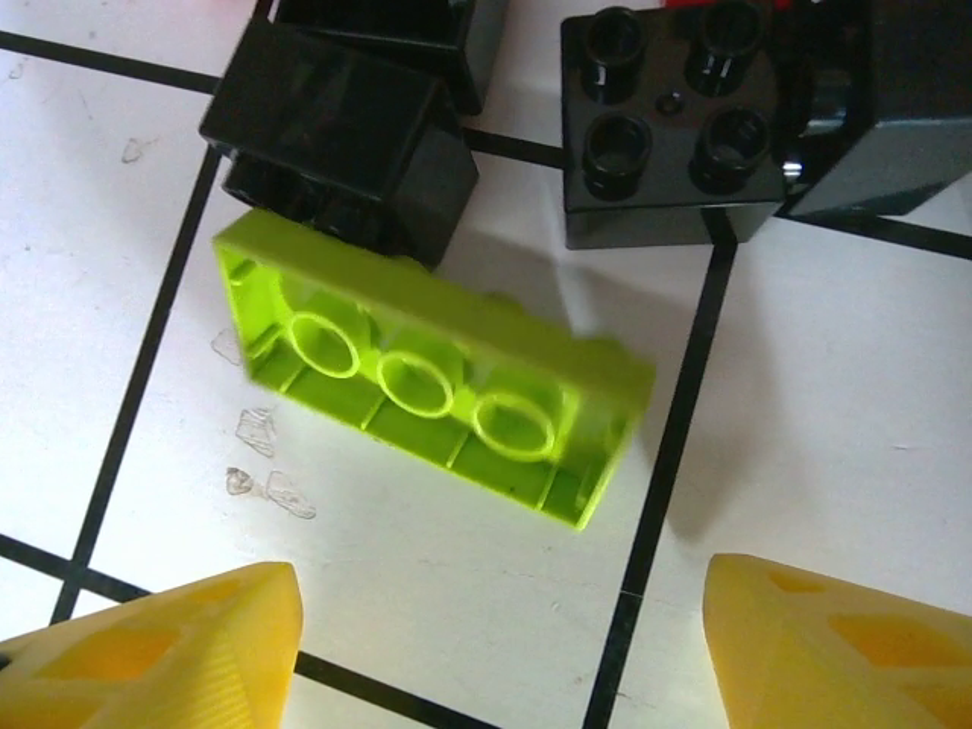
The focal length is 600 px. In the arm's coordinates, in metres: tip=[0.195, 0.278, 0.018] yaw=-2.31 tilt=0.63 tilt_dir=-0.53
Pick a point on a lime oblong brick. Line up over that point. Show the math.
Lime oblong brick: at (432, 380)
Where the gripper would land: (506, 580)
Error right in the picture ≈ -0.010 m
Error up in the picture ≈ 0.033 m
Picture right, in the arm's axes = (cos(yaw), sin(yaw)) = (cos(-2.31), sin(-2.31)) = (-0.674, -0.739)
Picture up, in the arm's axes = (-sin(yaw), cos(yaw)) = (0.739, -0.674)
Move = error right × picture right + error up × picture up = -0.010 × (-0.674, -0.739) + 0.033 × (0.739, -0.674) = (0.031, -0.015) m
Goal = tip + move = (0.195, 0.278) + (0.031, -0.015) = (0.226, 0.263) m
Length of the move = √(0.031² + (-0.015)²) = 0.034 m
Lined up before the move (within 0.02 m)? 0.034 ≥ 0.02, so no
